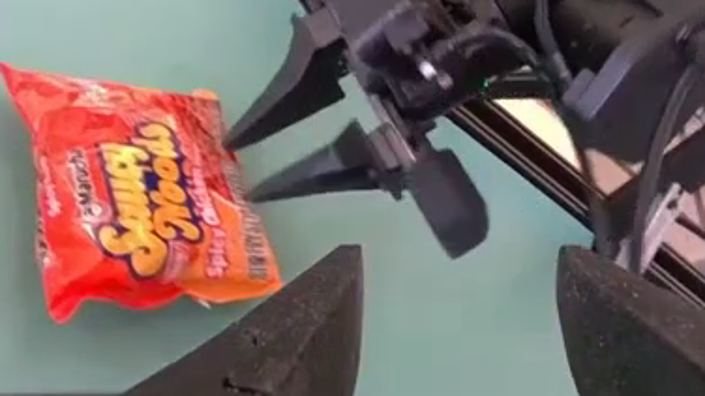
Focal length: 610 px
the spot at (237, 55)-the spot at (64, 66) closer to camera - The spot at (64, 66).
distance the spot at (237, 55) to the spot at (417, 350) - 24.8 cm.
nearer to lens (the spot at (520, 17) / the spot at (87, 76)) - The spot at (520, 17).
